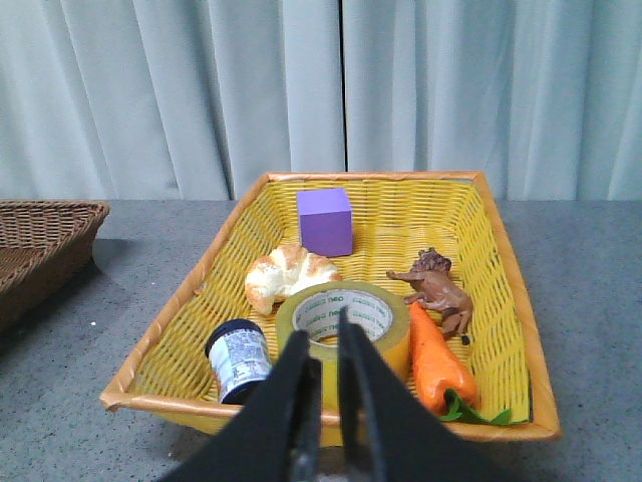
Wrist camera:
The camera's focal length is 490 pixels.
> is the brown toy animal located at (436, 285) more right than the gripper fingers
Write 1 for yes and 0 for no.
1
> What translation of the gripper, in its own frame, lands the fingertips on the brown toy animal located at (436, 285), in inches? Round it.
4 in to the right, 6 in down, 13 in forward
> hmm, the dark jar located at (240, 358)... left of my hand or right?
left
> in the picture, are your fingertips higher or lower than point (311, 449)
higher
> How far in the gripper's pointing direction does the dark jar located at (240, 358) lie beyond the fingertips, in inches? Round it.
8 in
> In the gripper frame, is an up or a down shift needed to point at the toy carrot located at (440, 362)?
down
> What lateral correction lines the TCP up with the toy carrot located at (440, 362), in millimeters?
85 mm to the right
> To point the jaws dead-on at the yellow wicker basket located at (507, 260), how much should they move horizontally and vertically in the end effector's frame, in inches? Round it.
6 in to the right, 4 in down
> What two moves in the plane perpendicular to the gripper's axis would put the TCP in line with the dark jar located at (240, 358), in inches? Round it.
2 in to the left, 6 in down
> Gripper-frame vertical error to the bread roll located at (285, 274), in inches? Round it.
6 in down
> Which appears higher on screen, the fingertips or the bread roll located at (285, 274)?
the bread roll located at (285, 274)
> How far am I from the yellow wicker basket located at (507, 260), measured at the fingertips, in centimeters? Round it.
36 cm
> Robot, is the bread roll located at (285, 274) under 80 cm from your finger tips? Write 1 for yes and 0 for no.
1
